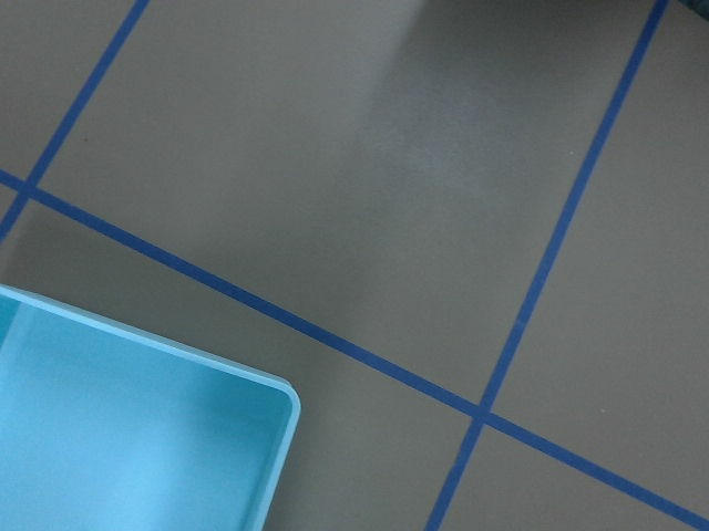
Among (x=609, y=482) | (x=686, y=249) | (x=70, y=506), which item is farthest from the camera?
(x=686, y=249)

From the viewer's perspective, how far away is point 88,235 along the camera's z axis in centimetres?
41.1

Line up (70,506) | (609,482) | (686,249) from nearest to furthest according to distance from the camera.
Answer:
(70,506) < (609,482) < (686,249)

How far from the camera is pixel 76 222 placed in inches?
16.23

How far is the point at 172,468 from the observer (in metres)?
0.38

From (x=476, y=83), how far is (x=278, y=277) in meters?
0.24

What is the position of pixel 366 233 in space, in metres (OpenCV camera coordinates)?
(0.009, -0.024, 0.421)

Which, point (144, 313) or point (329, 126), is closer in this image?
point (144, 313)

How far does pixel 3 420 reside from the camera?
0.39 metres

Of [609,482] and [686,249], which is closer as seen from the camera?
[609,482]

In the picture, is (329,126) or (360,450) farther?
(329,126)

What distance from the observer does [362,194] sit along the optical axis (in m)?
0.42

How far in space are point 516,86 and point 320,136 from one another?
0.17 meters

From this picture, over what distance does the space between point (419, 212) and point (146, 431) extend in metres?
0.27

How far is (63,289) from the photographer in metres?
0.41

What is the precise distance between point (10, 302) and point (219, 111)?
0.730 ft

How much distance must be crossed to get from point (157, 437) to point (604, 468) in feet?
1.15

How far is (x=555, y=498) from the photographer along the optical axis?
0.40 meters

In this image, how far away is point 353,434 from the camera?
15.77 inches

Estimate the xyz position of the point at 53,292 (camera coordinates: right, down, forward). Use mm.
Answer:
(-238, 23, 404)

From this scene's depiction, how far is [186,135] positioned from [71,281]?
149 millimetres

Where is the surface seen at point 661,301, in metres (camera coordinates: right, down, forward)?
(0.255, 0.032, 0.424)

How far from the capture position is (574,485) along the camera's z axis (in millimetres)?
403
